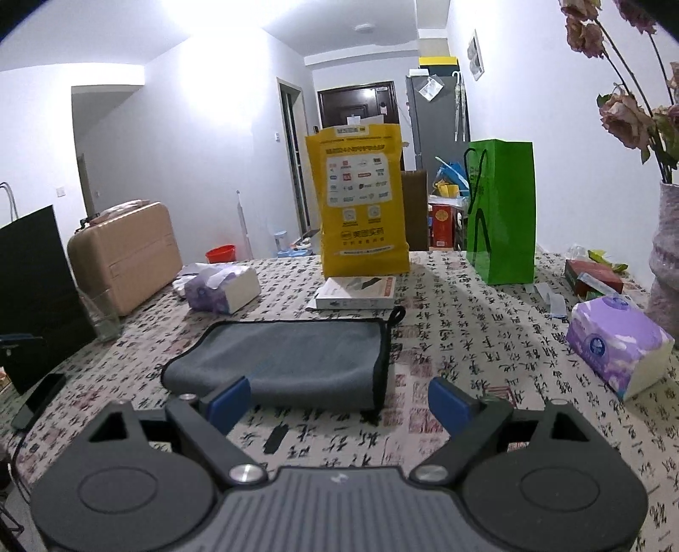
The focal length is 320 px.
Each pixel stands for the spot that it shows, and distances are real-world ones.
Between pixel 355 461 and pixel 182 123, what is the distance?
11.372ft

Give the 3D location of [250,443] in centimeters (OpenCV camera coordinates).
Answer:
(-9.3, 14.1, 29.4)

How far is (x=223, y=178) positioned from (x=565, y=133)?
285.1cm

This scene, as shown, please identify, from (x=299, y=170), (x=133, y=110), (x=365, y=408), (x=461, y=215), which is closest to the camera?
(x=365, y=408)

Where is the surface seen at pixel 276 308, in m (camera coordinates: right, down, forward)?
(-0.119, 0.003, 0.572)

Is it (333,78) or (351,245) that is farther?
(333,78)

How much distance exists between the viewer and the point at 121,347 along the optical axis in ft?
1.658

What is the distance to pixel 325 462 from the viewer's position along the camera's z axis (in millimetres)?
265

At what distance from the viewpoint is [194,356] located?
411 mm

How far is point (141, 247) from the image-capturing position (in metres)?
0.665

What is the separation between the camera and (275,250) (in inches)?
122.09

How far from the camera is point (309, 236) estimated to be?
13.041ft

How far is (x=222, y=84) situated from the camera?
7.621ft

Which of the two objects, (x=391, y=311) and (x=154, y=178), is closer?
(x=391, y=311)

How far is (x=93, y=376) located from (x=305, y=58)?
4.902 m

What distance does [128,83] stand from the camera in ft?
7.153

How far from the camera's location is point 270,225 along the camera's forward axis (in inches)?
118.21

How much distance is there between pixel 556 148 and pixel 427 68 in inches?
91.72

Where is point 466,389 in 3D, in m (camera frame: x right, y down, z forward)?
(0.138, 0.092, 0.322)

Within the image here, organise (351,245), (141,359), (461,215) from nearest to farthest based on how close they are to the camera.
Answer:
(141,359)
(351,245)
(461,215)

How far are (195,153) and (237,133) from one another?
53.5cm

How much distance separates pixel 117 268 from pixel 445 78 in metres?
3.060
